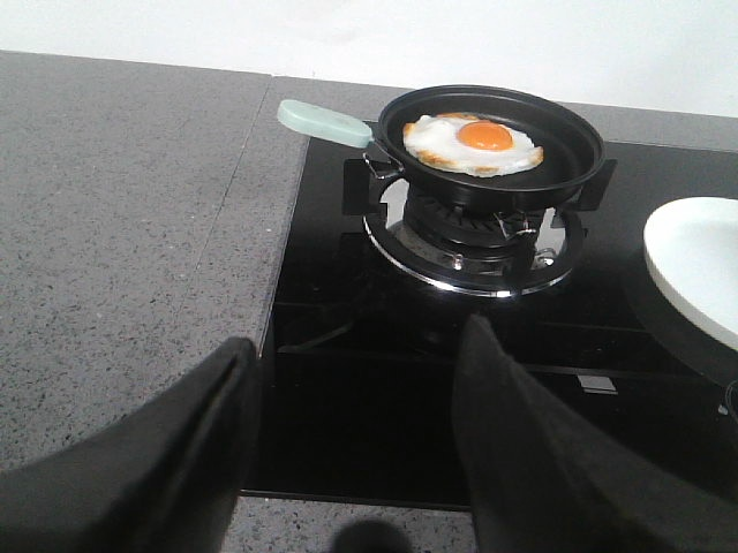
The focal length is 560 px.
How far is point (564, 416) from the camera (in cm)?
8.9
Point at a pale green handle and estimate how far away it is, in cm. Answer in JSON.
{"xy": [308, 120], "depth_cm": 35.0}
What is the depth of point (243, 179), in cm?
49.9
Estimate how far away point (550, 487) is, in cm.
8.2
